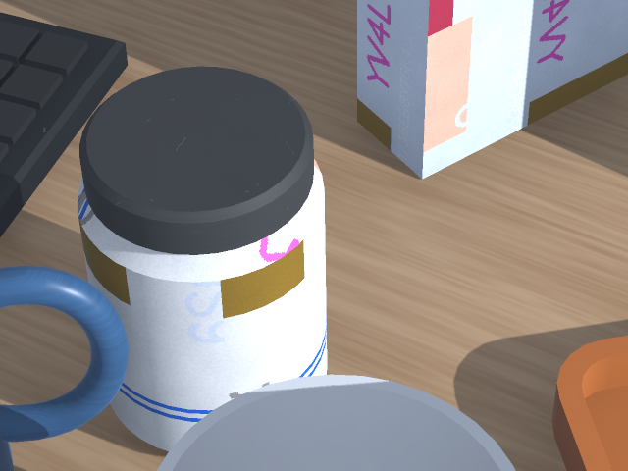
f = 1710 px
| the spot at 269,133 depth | 44 cm |
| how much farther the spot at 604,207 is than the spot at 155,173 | 13 cm |
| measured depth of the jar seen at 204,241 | 42 cm |
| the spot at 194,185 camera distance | 42 cm |
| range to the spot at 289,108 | 44 cm |
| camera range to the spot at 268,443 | 39 cm |
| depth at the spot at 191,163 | 43 cm |
